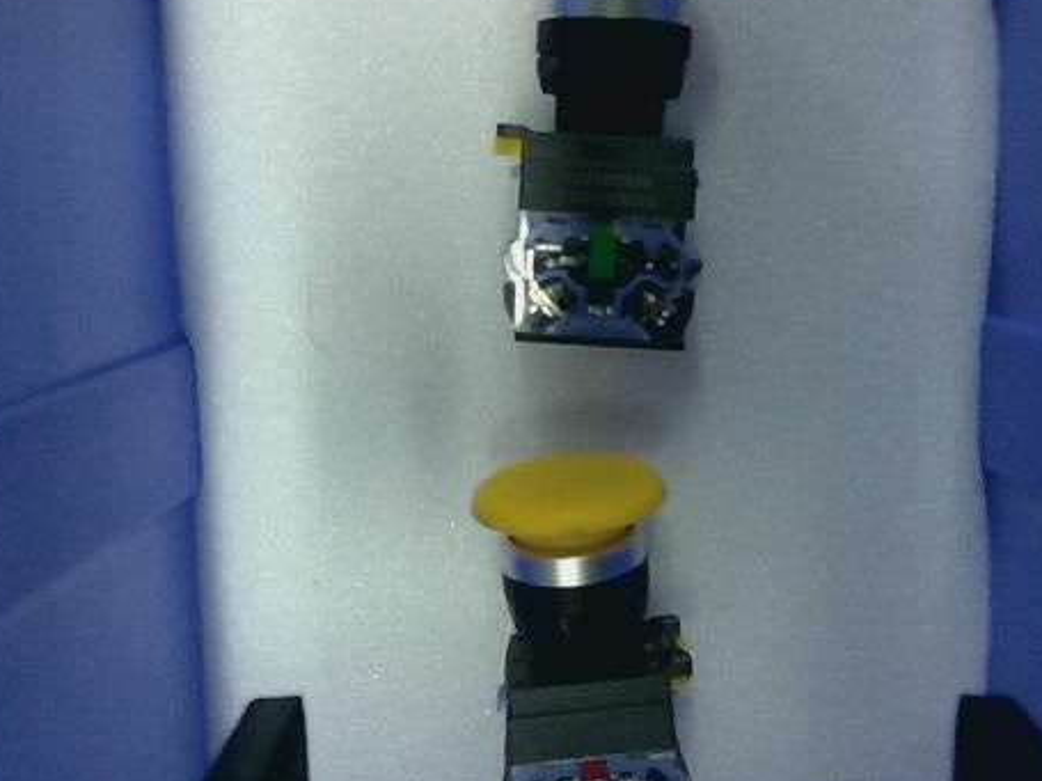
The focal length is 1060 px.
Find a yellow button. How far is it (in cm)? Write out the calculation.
Position in the image: (564, 502)
Edge pixels: (472, 503), (660, 503)
Apparent size = 660 - 472 = 188 px
True size: about 3.7 cm
Distance = focal length * true size / apparent size = 1060 * 3.7 / 188 = 20.9 cm
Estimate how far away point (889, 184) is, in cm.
22.1
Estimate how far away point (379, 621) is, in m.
0.234
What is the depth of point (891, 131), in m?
0.220
